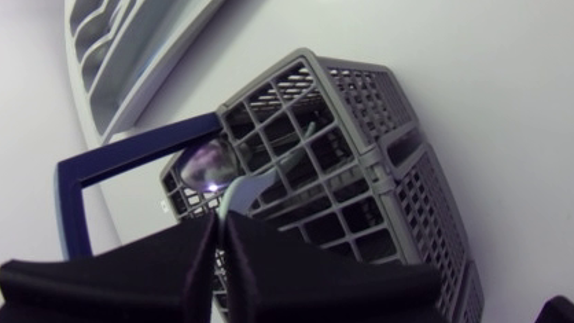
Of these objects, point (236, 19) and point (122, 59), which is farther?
point (122, 59)

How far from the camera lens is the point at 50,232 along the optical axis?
1.682 feet

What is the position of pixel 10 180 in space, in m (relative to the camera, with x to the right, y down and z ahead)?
(-0.589, 0.057, 0.477)

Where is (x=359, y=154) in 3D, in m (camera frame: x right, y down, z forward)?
(0.029, -0.002, 0.121)

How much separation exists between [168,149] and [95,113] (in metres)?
0.394

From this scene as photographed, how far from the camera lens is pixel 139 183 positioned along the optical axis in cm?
48.6

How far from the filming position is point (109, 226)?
2.015 feet

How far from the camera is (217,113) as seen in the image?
15.2 cm

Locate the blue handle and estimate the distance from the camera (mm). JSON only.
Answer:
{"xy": [136, 142], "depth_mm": 124}

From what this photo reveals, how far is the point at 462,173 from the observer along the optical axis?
0.202 meters

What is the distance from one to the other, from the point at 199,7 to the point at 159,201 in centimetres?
30.7

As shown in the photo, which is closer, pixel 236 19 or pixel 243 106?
pixel 243 106

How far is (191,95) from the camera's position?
353 millimetres

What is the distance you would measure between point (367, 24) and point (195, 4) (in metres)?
0.207

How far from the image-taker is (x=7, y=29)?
1.793 feet

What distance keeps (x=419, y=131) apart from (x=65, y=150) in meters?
0.729

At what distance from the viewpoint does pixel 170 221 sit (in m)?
0.445
